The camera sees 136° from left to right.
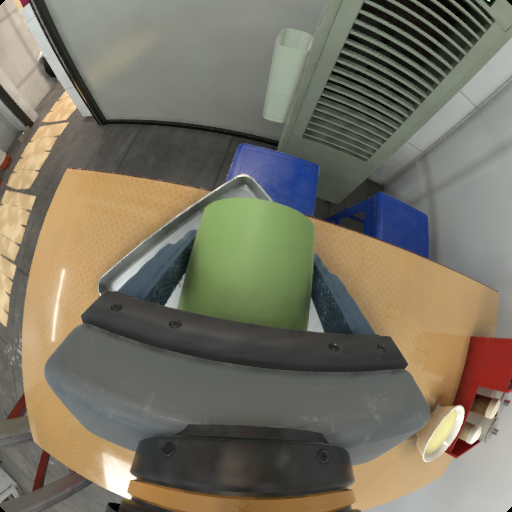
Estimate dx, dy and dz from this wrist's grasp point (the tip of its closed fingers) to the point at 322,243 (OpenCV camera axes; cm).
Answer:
(8.8, -1.2, 5.7)

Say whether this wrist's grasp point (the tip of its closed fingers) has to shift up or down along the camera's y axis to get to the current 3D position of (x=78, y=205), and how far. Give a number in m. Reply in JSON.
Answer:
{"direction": "up", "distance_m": 0.072}

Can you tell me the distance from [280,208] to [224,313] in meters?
0.078

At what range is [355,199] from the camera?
3.637ft

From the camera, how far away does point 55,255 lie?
222mm

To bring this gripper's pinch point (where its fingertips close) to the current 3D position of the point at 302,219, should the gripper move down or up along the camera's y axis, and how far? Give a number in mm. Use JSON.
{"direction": "up", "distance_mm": 23}

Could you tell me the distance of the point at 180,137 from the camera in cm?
106.9

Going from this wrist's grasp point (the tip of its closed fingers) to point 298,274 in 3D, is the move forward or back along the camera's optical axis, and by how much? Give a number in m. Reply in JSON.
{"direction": "back", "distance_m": 0.066}

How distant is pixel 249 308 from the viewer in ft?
0.406

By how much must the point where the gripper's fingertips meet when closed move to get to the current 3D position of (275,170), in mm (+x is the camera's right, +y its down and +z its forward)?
(59, -240, 372)

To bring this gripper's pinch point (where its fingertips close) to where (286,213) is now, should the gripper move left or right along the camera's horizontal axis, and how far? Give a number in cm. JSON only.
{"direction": "right", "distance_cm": 2.4}

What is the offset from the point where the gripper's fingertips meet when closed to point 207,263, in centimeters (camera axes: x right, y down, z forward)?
(-2.8, 0.8, -7.1)

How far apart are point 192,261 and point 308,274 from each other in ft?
0.276

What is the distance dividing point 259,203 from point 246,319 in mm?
75

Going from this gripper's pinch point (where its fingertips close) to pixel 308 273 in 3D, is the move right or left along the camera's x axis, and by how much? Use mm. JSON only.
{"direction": "right", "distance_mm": 41}

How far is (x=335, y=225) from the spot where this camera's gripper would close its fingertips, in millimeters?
132

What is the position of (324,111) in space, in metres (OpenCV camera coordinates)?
(0.199, -0.420, 0.508)

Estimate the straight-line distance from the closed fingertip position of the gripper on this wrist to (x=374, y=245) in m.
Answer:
0.184

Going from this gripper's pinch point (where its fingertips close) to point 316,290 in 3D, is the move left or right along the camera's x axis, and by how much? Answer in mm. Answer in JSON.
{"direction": "right", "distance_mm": 51}

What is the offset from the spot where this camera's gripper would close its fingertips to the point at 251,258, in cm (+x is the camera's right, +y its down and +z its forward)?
(0.1, 0.5, -7.7)
